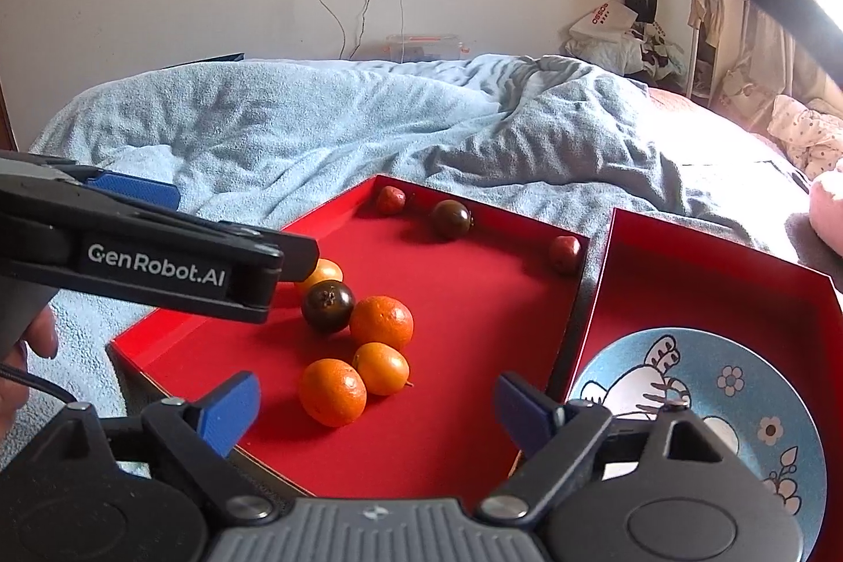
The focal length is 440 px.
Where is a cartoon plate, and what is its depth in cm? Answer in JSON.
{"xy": [741, 396], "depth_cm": 21.7}
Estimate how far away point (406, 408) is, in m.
0.25
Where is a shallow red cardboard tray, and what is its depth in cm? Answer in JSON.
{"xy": [489, 307], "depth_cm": 33.6}
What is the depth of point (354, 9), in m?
1.72
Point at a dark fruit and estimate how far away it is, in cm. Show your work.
Pixel: (328, 304)
Edge pixels: (318, 331), (336, 280)
Apparent span = √((336 - 318)² + (331 - 280)²) = 54 px
Physical span ≈ 3.7 cm
Distance = focal length · physical span / apparent span = 440 · 3.7 / 54 = 30.1 cm
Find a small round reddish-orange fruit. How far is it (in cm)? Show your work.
Pixel: (332, 391)
Edge pixels: (307, 367), (357, 418)
Apparent span = √((357 - 307)² + (418 - 367)²) = 71 px
Physical span ≈ 3.9 cm
Distance = focal length · physical span / apparent span = 440 · 3.9 / 71 = 24.2 cm
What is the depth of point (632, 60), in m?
1.72
